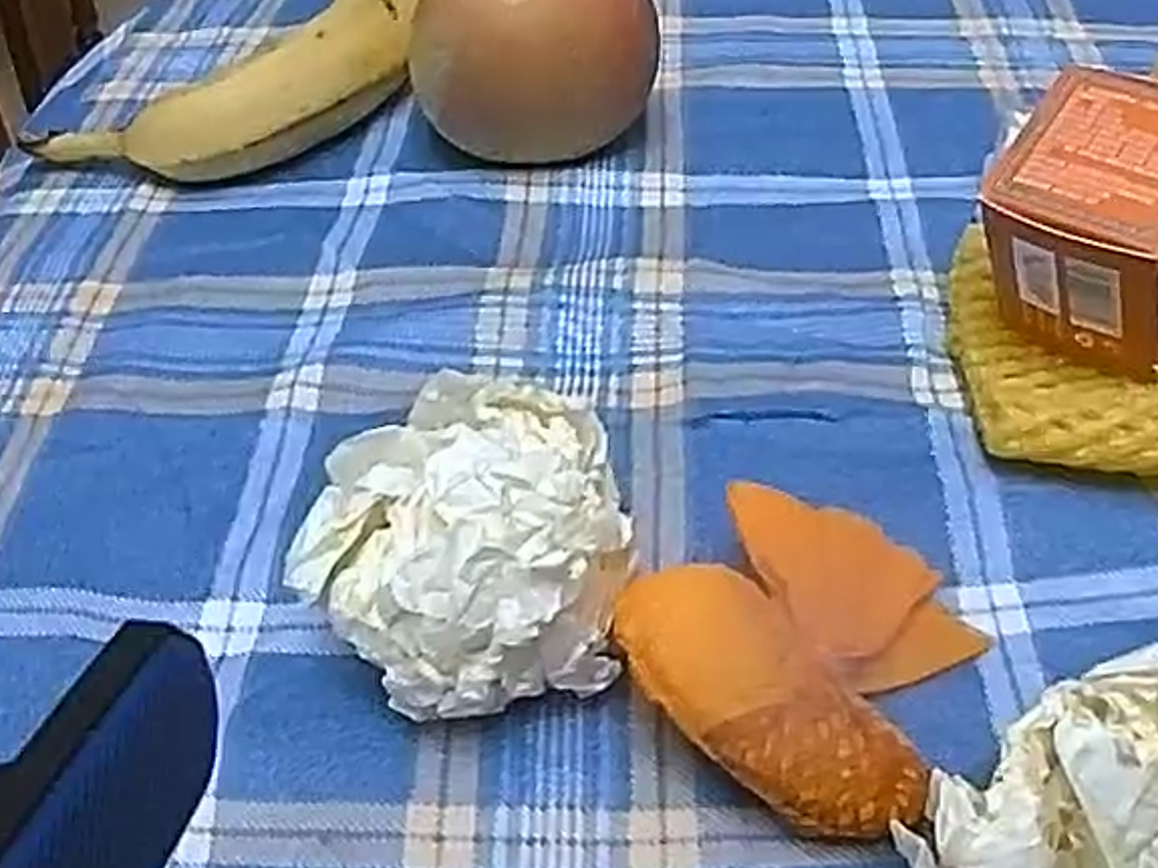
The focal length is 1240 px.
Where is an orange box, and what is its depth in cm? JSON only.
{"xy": [1112, 186], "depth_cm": 25.3}
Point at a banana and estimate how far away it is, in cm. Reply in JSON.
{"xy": [307, 85], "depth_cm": 34.2}
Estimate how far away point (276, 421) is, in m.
0.268
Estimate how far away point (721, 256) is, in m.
0.326
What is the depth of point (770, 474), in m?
0.262
